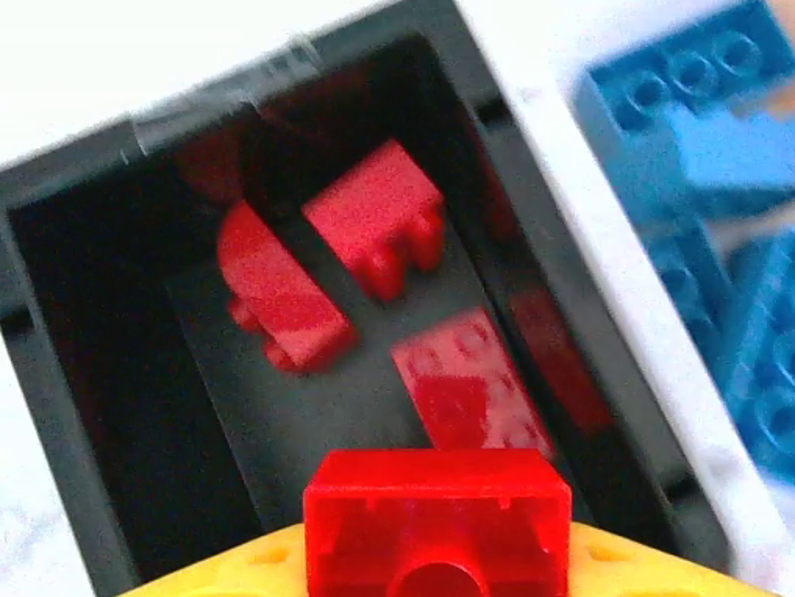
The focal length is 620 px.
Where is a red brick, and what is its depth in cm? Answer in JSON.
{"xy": [438, 566], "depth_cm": 6.9}
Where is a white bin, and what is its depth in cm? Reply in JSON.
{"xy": [638, 300], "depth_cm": 12.8}
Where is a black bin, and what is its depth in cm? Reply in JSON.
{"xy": [36, 339], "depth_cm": 12.8}
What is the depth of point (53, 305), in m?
0.136
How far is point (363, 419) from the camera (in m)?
0.200
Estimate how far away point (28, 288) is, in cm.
13.0
